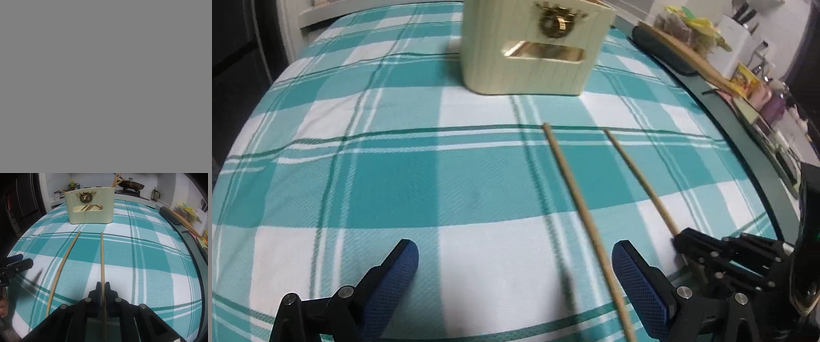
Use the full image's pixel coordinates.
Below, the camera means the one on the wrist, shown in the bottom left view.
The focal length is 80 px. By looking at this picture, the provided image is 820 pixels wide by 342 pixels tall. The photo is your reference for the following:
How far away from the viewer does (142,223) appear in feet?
0.838

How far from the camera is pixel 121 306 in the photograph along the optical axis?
6.7cm

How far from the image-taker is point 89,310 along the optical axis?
0.214ft

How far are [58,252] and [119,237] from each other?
16.0cm

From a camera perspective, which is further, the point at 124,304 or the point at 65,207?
the point at 65,207

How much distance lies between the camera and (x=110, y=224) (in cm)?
23.9

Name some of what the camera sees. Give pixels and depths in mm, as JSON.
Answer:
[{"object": "cream-coloured ribbed plastic utensil holder", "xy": [91, 214], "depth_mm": 219}, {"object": "teal-and-white checked tablecloth", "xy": [149, 257], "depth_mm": 160}]

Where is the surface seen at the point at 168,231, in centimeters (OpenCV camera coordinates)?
(28.4, -13.6, 24.0)

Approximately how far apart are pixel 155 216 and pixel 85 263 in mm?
486

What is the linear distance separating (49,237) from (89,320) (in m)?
0.260

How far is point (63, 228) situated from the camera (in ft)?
0.786

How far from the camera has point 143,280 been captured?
0.428 ft

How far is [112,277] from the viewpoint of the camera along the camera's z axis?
5.36 inches

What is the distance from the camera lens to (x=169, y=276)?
0.422ft

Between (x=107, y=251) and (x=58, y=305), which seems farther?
(x=107, y=251)

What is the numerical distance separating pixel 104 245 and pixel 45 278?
0.149m

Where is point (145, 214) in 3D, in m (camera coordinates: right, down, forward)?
(0.232, -0.259, 0.326)

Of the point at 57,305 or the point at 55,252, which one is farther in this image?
the point at 55,252
